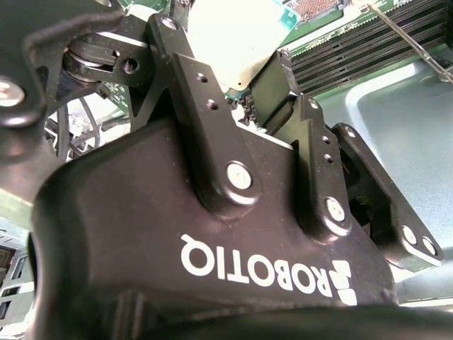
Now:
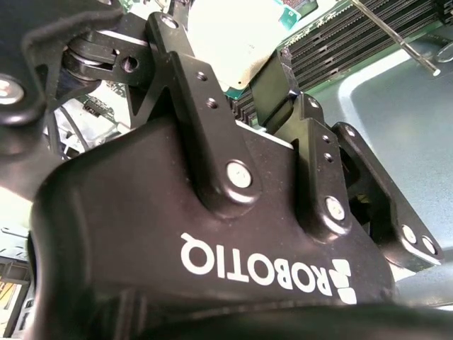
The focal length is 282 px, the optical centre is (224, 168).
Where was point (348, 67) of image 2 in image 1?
[358, 77]
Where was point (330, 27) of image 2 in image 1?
[350, 37]
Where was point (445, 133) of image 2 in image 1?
[446, 145]
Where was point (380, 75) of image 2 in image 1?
[386, 87]
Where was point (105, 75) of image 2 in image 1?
moved
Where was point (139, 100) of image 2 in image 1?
on the gripper
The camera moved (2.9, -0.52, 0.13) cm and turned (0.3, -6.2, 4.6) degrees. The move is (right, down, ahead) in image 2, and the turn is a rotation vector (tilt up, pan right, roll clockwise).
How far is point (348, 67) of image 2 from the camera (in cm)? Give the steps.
Match in image 1: (358, 77)
Lens distortion: small
Without the rotation = (358, 77) rotated by (-0.3, 6.2, -4.6) degrees = (389, 61)
Parallax in x = 389 - 348 = 41 px
Pixels from centre = 389 - 224 = 165 px
Depth = (focal length * move right - pixels from centre * move ahead) / parallax = (282 * 2.9 - 165 * 0.13) / 41 = (817.8 - 21.45) / 41 = 796.35 / 41 = 19.4 cm
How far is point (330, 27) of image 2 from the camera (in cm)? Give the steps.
Match in image 1: (350, 37)
Lens distortion: small
Without the rotation = (350, 37) rotated by (-0.3, 6.2, -4.6) degrees = (376, 20)
Parallax in x = 376 - 330 = 46 px
Pixels from centre = 376 - 224 = 152 px
Depth = (focal length * move right - pixels from centre * move ahead) / parallax = (282 * 2.9 - 152 * 0.13) / 46 = (817.8 - 19.76) / 46 = 798.04 / 46 = 17.3 cm
